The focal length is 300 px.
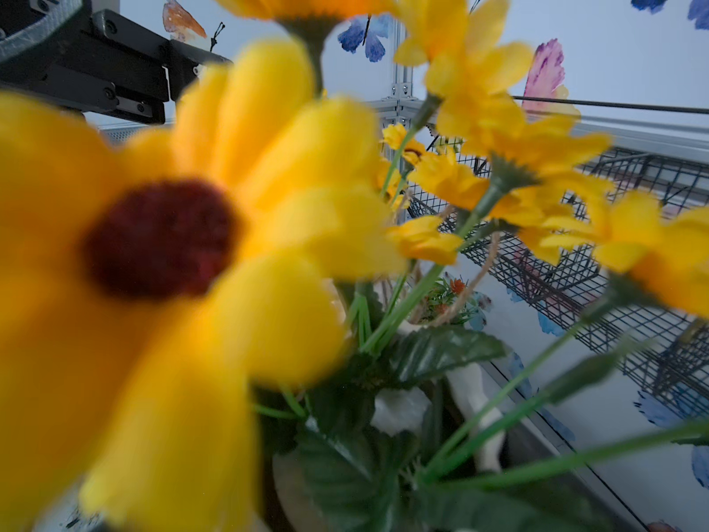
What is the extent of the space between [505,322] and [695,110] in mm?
359

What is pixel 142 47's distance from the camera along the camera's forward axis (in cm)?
22.9

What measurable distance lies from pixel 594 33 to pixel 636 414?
0.422m

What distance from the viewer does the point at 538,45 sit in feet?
1.277

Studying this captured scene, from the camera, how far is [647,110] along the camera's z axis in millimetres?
298

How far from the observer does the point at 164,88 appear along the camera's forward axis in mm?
255

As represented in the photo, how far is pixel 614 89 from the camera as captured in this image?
0.324 metres

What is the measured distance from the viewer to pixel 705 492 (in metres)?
0.322

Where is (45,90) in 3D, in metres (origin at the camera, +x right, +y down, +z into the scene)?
(-0.193, -0.102, 0.183)

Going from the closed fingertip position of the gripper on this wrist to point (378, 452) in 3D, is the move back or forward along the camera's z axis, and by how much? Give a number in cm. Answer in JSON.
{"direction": "back", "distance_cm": 1.7}

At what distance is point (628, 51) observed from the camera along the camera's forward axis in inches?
12.12

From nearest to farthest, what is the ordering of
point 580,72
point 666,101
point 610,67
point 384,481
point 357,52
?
point 384,481 < point 666,101 < point 610,67 < point 580,72 < point 357,52

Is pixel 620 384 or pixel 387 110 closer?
pixel 620 384

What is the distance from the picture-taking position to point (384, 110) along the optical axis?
2.123 ft

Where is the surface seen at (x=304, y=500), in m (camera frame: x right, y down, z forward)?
(-0.014, 0.061, 0.083)

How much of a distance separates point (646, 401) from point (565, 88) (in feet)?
1.205

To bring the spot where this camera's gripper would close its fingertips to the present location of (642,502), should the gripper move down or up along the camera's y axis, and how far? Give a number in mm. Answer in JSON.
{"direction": "down", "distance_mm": 231}

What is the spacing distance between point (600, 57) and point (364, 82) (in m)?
0.428

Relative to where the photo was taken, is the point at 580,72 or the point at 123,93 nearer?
the point at 123,93

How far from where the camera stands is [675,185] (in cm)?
28.6

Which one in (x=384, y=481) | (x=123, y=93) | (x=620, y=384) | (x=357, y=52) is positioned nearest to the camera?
(x=384, y=481)

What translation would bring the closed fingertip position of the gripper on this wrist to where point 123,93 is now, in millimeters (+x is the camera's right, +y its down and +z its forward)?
(-180, -176, 135)

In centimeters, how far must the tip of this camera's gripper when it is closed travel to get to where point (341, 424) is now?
1.0

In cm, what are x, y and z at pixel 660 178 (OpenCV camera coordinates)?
(30.2, -8.1, 29.4)

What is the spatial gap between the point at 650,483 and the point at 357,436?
50.5 cm

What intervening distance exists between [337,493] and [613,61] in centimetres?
45.7
